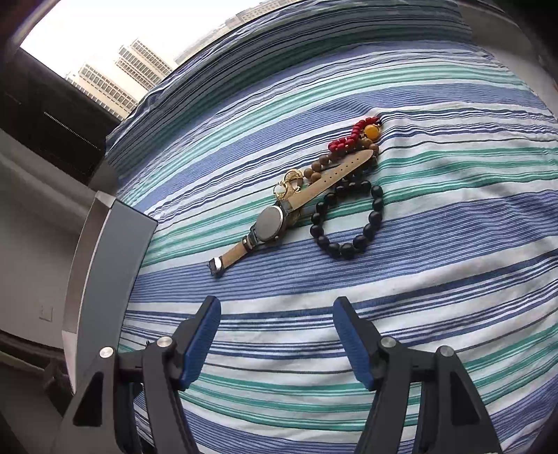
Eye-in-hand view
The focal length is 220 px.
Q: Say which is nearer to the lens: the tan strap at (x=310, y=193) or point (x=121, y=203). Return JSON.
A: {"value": "tan strap at (x=310, y=193)"}
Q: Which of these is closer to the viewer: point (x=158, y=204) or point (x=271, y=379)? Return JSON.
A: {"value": "point (x=271, y=379)"}
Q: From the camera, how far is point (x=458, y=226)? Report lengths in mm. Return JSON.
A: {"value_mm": 131}
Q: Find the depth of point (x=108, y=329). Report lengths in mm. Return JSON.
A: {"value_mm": 296}
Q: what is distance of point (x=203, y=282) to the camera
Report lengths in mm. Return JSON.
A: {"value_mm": 246}
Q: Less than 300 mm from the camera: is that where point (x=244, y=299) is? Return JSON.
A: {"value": true}
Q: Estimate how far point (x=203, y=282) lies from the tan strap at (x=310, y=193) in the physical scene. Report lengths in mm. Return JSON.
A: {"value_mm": 160}
